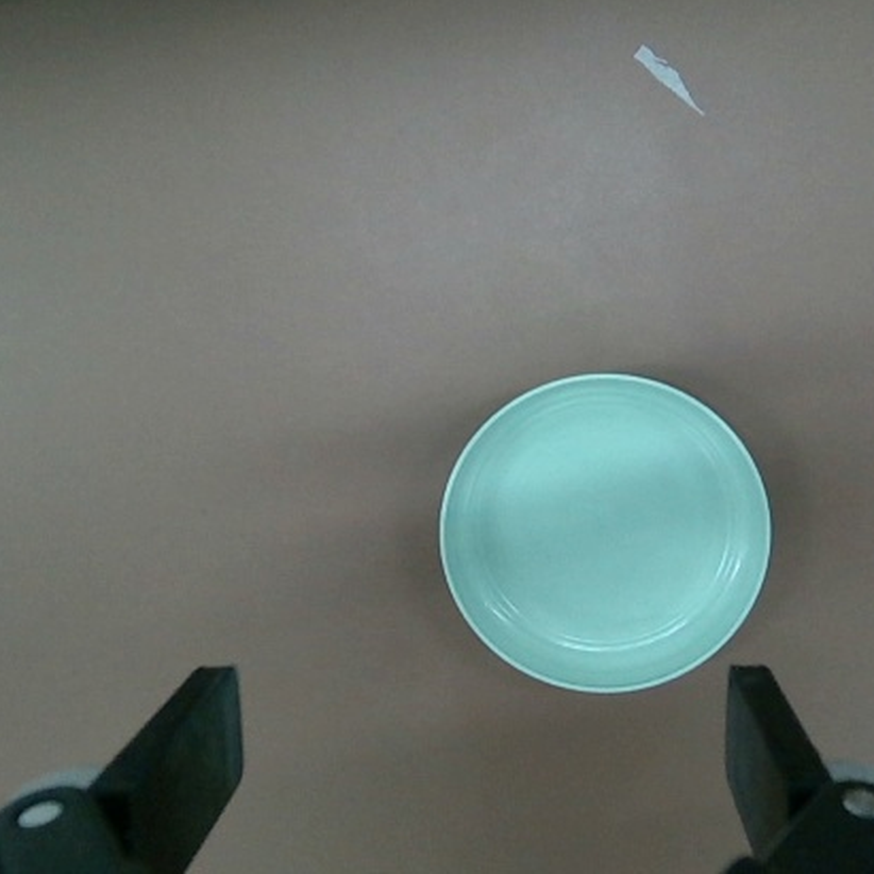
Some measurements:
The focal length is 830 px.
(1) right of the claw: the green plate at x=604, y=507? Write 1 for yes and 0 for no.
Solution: 1
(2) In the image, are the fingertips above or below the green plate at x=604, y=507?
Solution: below
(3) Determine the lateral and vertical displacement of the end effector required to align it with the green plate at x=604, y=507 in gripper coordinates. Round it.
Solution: right: 0.05m and down: 0.05m
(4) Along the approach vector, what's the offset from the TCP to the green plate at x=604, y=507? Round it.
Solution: around 0.35m
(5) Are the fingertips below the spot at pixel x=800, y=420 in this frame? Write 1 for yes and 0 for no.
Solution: 1
